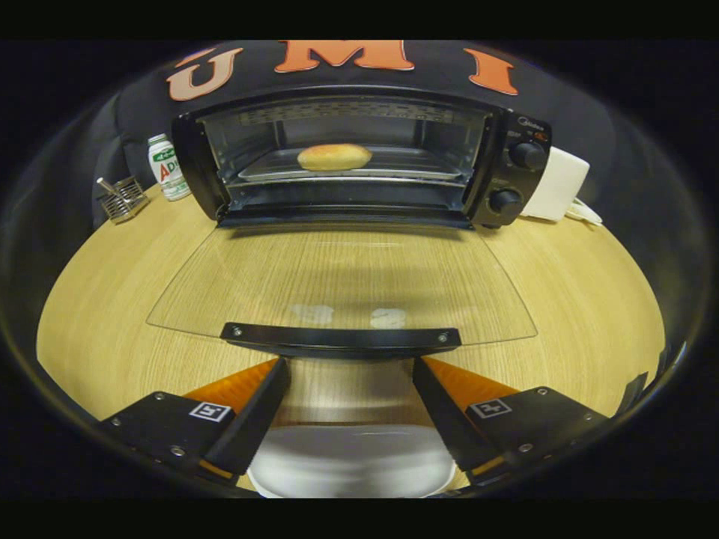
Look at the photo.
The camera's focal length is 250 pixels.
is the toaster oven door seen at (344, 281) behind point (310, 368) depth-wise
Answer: yes
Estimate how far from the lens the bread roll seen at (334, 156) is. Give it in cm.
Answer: 21.1 cm
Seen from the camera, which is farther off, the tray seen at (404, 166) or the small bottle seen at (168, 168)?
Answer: the small bottle
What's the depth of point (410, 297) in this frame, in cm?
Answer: 20.4 cm
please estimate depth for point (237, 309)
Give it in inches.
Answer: 7.7 in
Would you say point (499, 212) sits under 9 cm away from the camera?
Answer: no
